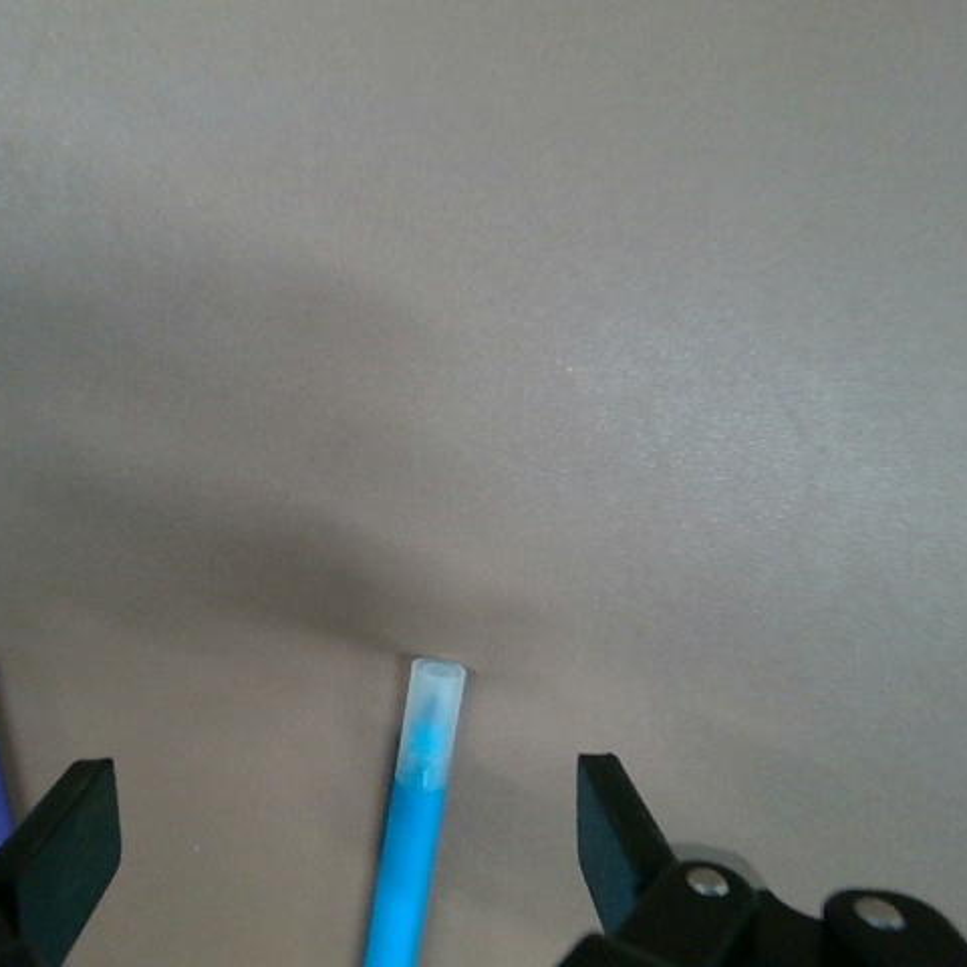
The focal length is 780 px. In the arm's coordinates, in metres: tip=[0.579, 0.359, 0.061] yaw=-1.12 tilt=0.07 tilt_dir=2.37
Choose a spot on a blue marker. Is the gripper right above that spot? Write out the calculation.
Blue marker: pixel (420, 794)
Where the gripper would land: (373, 663)
Gap right in the picture ≈ 0.014 m
Gap up in the picture ≈ -0.036 m
Picture right, in the arm's axes = (cos(yaw), sin(yaw)) = (cos(-1.12), sin(-1.12)) = (0.436, -0.900)
Picture up, in the arm's axes = (-sin(yaw), cos(yaw)) = (0.900, 0.436)
Move = gap right * picture right + gap up * picture up = 0.014 * (0.436, -0.900) + (-0.036) * (0.900, 0.436) = (-0.026, -0.028) m
New position = tip + move = (0.579, 0.359) + (-0.026, -0.028) = (0.553, 0.331) m
Distance to move = sqrt((-0.026)^2 + (-0.028)^2) = 0.038 m
Lined up (within 0.02 m)? 0.038 >= 0.02, so no
